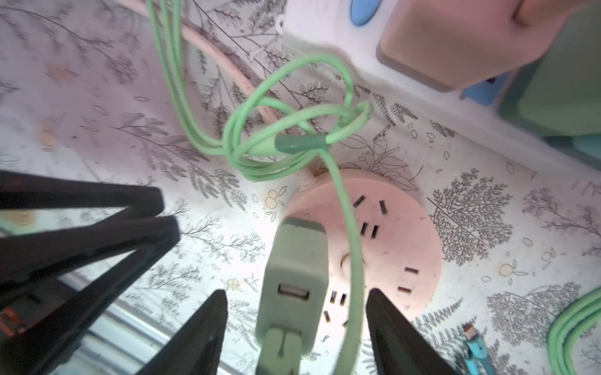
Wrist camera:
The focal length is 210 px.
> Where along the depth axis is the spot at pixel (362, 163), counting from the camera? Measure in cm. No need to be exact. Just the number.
14
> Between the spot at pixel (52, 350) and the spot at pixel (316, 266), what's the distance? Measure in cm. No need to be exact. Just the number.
10
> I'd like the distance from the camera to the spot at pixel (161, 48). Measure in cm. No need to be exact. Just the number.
13
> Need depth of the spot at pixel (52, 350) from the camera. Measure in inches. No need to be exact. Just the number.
3
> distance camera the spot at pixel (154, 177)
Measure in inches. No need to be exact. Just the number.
6
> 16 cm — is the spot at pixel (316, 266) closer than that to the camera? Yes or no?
yes
